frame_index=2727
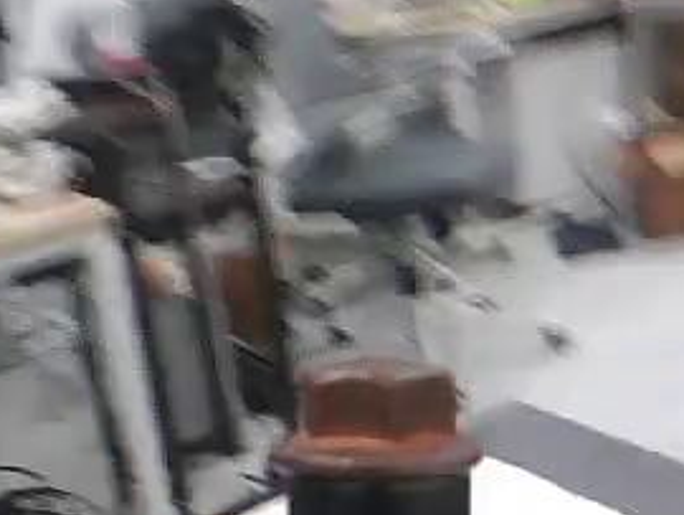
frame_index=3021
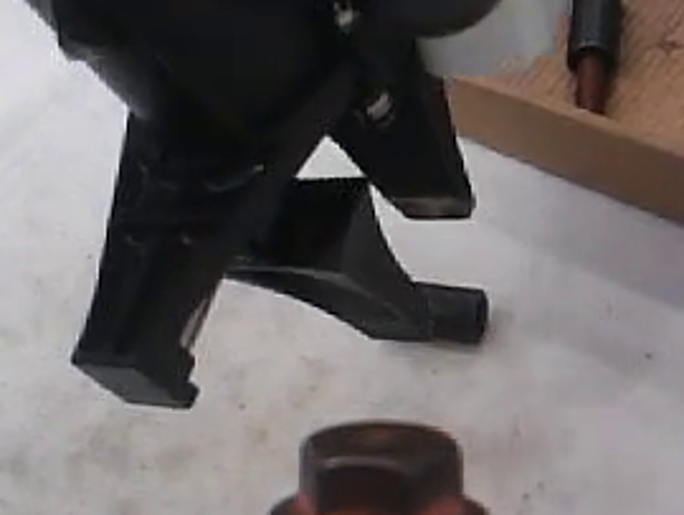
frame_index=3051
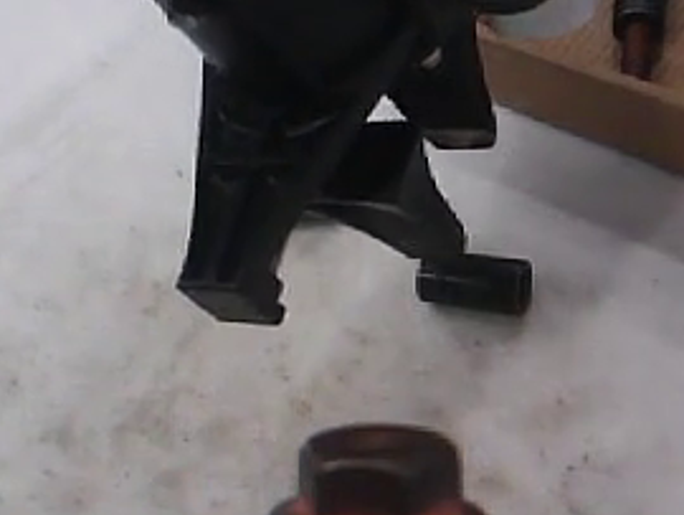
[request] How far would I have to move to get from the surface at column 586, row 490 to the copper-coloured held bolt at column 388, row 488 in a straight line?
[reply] Somewhere around 26 centimeters.
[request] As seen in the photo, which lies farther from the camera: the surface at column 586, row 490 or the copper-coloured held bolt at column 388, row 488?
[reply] I'd go with the surface at column 586, row 490.
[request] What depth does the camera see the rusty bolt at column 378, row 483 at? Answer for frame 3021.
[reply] 11 centimeters.
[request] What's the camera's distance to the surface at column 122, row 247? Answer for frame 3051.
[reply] It's 46 centimeters away.
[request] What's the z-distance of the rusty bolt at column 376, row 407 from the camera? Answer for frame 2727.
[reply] Close to 11 centimeters.
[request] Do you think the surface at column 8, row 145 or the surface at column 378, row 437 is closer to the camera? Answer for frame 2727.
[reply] The surface at column 378, row 437 is nearer.
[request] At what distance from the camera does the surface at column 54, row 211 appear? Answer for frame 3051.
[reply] 48 centimeters.
